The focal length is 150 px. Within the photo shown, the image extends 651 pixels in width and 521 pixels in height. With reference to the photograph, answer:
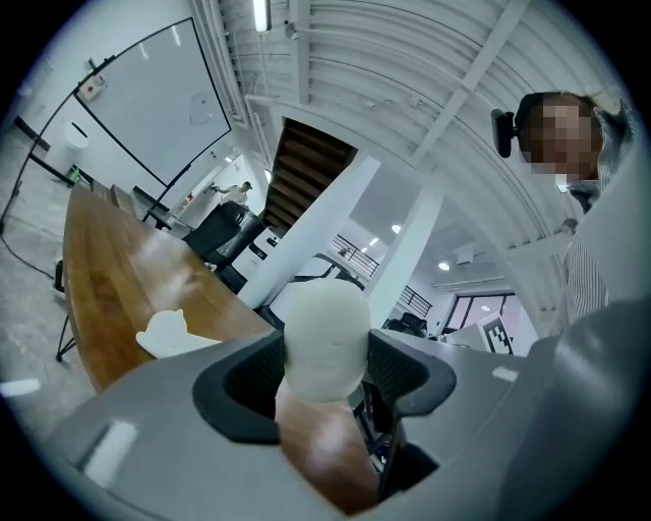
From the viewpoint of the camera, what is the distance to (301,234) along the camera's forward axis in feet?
4.93

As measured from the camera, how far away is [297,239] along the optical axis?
1475 mm

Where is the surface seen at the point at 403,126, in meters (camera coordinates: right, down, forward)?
(0.887, -1.500, 1.311)

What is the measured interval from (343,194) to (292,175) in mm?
1356

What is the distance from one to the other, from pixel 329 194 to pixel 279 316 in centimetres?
135.0

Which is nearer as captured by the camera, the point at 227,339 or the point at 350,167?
the point at 227,339

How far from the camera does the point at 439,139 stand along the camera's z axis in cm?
119.3

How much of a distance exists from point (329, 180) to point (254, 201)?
2689 mm

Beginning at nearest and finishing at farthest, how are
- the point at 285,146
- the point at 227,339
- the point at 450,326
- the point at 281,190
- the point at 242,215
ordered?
1. the point at 227,339
2. the point at 242,215
3. the point at 285,146
4. the point at 281,190
5. the point at 450,326

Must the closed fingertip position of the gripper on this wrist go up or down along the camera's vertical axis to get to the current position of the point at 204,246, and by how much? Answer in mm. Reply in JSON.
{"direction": "up", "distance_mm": 131}

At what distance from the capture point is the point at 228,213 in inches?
41.22

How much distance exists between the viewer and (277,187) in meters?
2.75

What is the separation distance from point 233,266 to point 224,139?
274.1cm

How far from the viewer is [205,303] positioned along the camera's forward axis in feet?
1.29

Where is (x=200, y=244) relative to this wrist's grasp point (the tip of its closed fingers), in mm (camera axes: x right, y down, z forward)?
(-882, -149, 794)

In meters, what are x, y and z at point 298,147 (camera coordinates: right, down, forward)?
(-0.445, -1.856, 2.208)

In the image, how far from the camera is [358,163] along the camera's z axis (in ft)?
5.45

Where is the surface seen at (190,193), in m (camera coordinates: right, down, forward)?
(-2.845, -1.366, 2.483)

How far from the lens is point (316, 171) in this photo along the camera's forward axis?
244.3cm

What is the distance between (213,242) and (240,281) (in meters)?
1.12

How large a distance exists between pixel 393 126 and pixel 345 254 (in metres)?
4.73

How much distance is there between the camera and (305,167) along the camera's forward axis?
2.44 metres

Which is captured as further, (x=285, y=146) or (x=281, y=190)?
(x=281, y=190)

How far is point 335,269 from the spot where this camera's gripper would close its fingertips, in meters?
1.50

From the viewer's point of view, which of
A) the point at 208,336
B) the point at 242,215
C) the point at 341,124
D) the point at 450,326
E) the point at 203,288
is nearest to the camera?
the point at 208,336

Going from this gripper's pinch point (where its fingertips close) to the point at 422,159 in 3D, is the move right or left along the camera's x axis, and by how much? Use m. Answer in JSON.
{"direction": "right", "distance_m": 1.125}

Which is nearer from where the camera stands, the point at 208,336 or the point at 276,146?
the point at 208,336
